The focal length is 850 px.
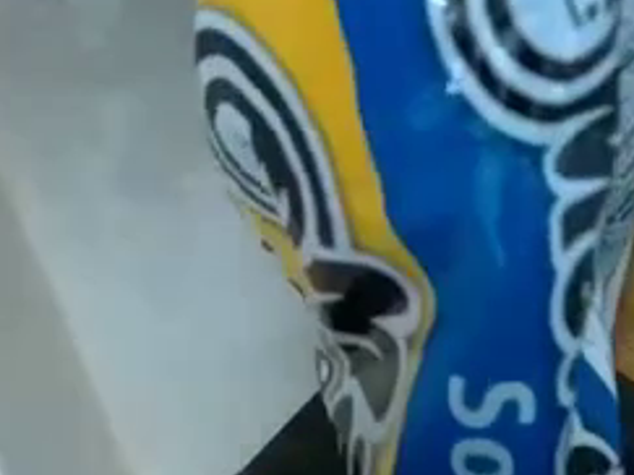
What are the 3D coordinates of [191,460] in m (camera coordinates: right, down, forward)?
(-0.026, 0.046, 0.176)

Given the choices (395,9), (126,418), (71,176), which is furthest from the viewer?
(126,418)

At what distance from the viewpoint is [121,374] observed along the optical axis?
0.166m

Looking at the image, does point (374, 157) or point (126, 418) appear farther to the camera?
point (126, 418)

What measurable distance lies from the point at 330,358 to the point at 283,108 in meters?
0.020

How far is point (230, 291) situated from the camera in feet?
0.525

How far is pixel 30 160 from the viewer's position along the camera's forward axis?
14.8cm

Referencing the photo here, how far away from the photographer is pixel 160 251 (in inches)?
6.16

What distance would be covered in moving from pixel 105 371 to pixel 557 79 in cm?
12.8

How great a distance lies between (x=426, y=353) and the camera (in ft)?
0.200

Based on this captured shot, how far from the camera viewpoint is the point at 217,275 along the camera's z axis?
15.9 centimetres

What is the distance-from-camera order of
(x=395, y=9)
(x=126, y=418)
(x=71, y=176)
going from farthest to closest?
(x=126, y=418)
(x=71, y=176)
(x=395, y=9)

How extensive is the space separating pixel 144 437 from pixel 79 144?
61 millimetres

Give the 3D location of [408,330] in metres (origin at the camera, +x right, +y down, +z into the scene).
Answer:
(0.007, 0.007, 0.061)

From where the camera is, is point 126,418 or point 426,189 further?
point 126,418

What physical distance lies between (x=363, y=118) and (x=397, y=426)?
0.075ft

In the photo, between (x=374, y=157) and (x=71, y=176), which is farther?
(x=71, y=176)

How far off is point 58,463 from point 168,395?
2.6 cm

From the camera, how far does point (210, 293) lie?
0.160 m

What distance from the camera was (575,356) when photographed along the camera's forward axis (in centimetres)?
6.1

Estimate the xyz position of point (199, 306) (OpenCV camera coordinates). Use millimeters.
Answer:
(-22, 13, 161)

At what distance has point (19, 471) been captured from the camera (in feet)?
0.558
